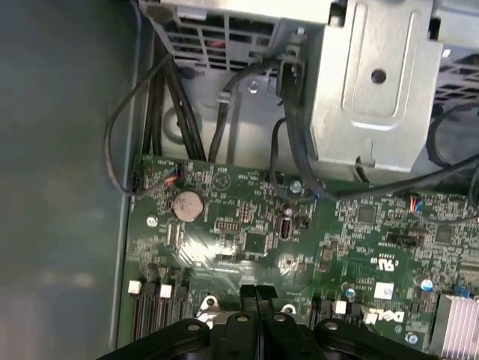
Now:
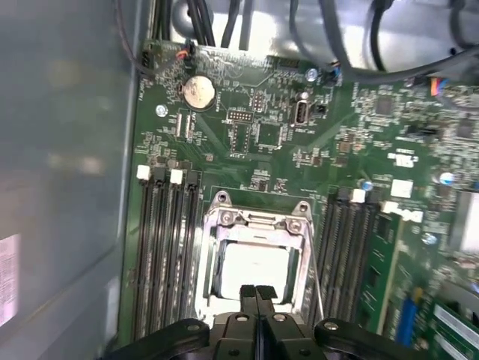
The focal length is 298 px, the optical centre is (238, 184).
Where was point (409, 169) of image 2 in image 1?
[391, 272]
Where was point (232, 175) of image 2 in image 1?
[220, 279]
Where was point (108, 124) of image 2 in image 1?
[99, 254]
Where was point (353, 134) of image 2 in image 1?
[336, 241]
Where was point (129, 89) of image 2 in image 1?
[120, 206]
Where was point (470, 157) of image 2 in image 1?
[449, 260]
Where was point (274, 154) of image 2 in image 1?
[260, 261]
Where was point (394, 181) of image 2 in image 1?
[377, 283]
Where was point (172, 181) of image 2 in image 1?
[162, 294]
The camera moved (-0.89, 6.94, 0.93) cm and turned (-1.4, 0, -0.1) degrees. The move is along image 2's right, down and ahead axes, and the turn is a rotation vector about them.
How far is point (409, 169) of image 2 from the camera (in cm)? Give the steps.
Same point in image 1: (391, 272)
Lens distortion: small
With the camera's turn undone = (391, 272) rotated by (1.4, 0, 0.1) degrees = (390, 264)
Shift in y = 264 - 169 = 95 px
Pixels from centre = 264 - 184 = 80 px
Depth = (focal length * move down - pixels from centre * move ahead) / shift = (298 * 6.94 - 80 * 0.93) / 95 = (2068.12 - 74.4) / 95 = 1993.72 / 95 = 21.0 cm
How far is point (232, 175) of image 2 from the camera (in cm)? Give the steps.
Same point in image 1: (220, 279)
Lens distortion: small
With the camera's turn undone = (220, 279) rotated by (1.4, 0, 0.1) degrees = (220, 271)
Shift in y = 271 - 175 = 96 px
Pixels from centre = 271 - 184 = 87 px
Depth = (focal length * move down - pixels from centre * move ahead) / shift = (298 * 6.94 - 87 * 0.93) / 96 = (2068.12 - 80.91) / 96 = 1987.21 / 96 = 20.7 cm
